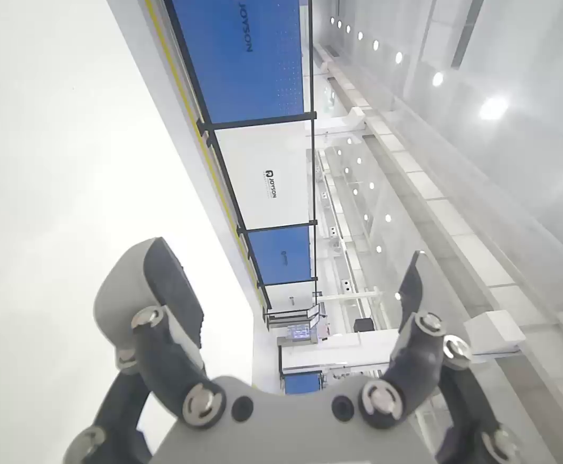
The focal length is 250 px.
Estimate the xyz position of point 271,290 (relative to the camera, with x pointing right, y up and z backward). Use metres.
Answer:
(-0.160, -0.921, -3.793)

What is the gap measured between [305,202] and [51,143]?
8.384 ft

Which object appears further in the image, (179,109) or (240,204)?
(240,204)

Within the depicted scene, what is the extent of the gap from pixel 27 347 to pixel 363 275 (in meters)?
5.808

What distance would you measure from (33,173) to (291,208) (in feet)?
8.527

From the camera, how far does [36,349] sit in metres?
0.187

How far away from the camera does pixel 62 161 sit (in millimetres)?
229

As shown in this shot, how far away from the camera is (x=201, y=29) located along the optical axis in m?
1.813

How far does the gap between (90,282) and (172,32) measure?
230.5 centimetres

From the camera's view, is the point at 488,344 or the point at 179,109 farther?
the point at 488,344

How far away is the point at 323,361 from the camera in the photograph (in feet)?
12.339

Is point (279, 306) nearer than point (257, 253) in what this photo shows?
No

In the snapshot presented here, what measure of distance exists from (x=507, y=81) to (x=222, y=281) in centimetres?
395.5

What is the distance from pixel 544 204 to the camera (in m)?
2.477

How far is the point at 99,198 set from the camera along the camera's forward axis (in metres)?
0.274

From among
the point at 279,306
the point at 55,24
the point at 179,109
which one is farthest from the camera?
the point at 279,306

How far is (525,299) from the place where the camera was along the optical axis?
8.890 feet

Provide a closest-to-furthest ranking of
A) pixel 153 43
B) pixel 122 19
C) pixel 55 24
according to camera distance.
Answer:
pixel 55 24 → pixel 122 19 → pixel 153 43

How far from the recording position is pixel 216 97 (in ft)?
6.935

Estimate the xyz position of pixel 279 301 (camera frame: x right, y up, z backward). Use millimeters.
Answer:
(-30, -1160, -4012)

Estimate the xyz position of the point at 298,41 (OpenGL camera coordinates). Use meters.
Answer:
(0.126, 1.448, -1.847)

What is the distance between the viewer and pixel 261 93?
2.082 meters

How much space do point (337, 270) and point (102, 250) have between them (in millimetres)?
5597
